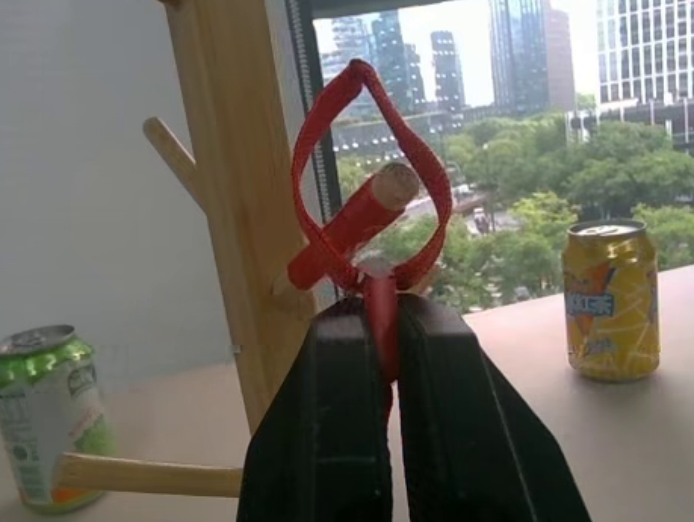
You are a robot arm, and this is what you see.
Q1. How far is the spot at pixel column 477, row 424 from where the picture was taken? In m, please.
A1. 0.067

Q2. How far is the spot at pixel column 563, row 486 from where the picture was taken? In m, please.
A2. 0.065

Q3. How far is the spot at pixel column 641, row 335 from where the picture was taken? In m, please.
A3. 0.448

